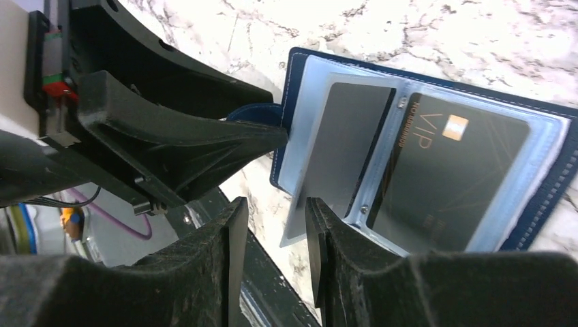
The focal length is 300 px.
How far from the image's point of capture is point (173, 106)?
188mm

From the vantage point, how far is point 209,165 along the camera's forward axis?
17.4 cm

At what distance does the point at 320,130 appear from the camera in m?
0.14

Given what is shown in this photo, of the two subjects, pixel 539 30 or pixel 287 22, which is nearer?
pixel 539 30

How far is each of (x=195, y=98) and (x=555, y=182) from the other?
0.626 feet

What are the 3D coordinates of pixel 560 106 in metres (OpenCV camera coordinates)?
(0.112, -0.024, 0.121)

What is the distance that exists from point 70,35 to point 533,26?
0.634ft

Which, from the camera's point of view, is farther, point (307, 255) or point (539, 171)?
point (307, 255)

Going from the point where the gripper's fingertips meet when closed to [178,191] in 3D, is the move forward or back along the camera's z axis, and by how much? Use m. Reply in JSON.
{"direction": "forward", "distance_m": 0.025}

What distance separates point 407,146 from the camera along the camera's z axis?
0.16 metres

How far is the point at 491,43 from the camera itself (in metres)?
0.14

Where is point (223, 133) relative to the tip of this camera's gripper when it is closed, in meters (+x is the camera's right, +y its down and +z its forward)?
(-0.030, -0.036, 0.011)

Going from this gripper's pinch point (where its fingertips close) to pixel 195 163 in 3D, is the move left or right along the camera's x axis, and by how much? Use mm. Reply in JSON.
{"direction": "left", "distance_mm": 49}

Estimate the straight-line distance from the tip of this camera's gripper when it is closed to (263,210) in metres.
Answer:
0.12

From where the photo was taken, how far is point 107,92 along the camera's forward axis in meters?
0.10

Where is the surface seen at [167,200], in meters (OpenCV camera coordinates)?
(-0.073, 0.021, 0.174)

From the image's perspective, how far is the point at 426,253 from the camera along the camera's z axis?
0.528 ft

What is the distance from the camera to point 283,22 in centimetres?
21.4

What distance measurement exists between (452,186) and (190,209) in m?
0.29

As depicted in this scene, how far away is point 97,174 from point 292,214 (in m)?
0.10

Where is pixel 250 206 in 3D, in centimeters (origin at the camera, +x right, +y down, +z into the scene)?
(-3.8, 3.9, 27.8)

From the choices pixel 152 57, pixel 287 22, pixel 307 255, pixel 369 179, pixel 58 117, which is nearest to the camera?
pixel 58 117

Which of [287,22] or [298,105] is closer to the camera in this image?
[298,105]

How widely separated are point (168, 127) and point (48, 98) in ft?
0.14

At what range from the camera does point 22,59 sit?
0.348 ft

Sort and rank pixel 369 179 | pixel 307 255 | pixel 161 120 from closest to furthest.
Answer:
pixel 161 120 → pixel 369 179 → pixel 307 255

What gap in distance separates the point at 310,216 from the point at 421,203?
70 mm
